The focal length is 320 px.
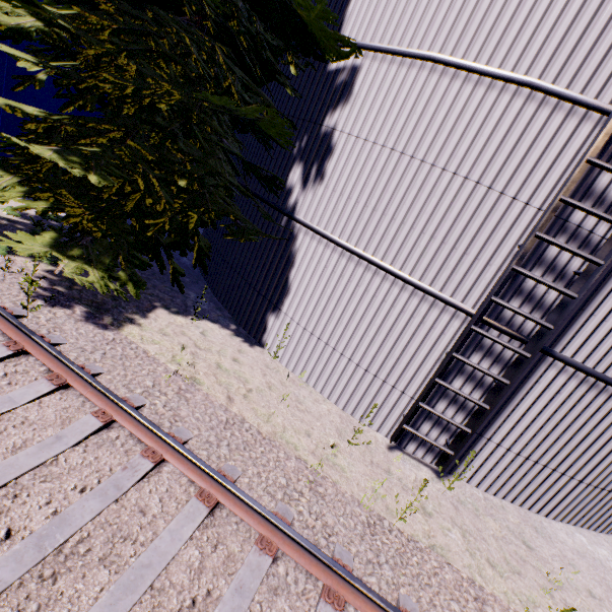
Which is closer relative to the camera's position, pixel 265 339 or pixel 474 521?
pixel 474 521

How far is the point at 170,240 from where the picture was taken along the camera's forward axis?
7.41 metres

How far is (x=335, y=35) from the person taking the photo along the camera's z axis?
5507 mm

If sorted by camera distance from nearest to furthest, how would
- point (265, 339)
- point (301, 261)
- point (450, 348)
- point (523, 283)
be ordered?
1. point (523, 283)
2. point (450, 348)
3. point (301, 261)
4. point (265, 339)

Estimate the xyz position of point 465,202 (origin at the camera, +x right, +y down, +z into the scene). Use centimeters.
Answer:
(244, -158, 498)

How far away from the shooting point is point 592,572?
16.9 ft

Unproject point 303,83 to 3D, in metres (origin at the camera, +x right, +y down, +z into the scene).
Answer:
(-0.04, -4.48, 6.64)

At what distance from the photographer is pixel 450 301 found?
525cm

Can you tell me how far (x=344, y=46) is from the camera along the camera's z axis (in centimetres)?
592

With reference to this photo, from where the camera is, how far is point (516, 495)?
5.86 metres

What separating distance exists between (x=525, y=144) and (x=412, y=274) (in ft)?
7.70

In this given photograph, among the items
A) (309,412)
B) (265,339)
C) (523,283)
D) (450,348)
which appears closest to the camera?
(523,283)

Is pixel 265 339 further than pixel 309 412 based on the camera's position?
Yes

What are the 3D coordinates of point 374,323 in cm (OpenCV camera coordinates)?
(123, 32, 583)

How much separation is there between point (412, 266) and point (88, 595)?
5.36 metres

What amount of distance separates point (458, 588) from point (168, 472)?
3702 millimetres

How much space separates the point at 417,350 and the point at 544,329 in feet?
6.05

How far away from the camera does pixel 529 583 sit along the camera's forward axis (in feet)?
14.5

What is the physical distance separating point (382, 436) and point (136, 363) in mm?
4453

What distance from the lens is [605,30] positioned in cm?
413

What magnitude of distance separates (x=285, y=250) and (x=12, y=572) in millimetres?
5657

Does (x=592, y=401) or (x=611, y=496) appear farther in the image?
(x=611, y=496)

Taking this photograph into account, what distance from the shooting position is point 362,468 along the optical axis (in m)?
5.09
